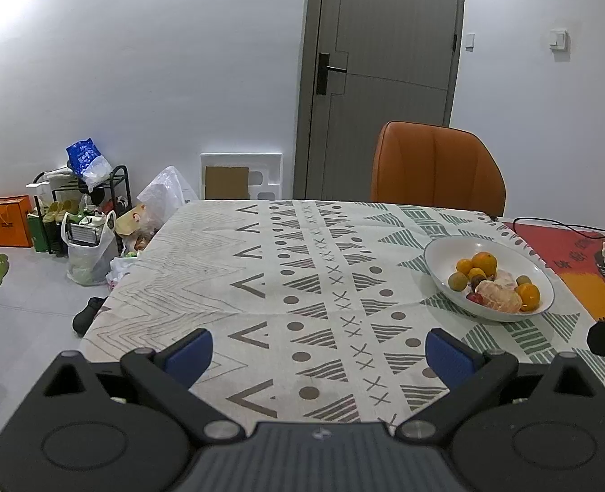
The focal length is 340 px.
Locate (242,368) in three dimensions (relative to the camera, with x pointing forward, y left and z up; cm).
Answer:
(30.2, 5.8, -11.6)

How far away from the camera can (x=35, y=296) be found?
1381mm

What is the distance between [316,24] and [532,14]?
1.073 metres

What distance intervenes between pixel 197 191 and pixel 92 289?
0.811m

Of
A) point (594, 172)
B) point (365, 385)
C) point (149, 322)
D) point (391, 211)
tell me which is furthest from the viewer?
point (594, 172)

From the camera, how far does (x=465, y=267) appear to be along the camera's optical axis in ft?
1.472

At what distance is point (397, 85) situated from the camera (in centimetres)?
165.8

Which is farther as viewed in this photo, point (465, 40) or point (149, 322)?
point (465, 40)

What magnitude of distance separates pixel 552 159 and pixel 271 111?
1.378 meters

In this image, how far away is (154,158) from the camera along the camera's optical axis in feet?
5.737

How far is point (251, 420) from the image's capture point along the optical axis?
0.251m

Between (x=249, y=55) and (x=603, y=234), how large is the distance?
1736 mm

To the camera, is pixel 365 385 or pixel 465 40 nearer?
pixel 365 385

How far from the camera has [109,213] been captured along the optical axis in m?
1.539

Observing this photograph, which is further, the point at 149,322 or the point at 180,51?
the point at 180,51

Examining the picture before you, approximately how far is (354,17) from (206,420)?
1.905 meters

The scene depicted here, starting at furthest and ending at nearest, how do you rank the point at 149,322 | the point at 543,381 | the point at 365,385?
the point at 149,322, the point at 365,385, the point at 543,381

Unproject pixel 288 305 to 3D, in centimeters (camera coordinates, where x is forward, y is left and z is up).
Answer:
(39.5, 1.7, -7.0)

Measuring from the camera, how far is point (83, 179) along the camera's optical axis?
60.74 inches

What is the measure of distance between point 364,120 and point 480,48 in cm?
77.9

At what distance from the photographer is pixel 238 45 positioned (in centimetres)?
150.7

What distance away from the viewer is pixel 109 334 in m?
0.316

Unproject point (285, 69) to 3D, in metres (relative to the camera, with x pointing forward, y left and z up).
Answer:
(1.591, 0.101, 0.926)
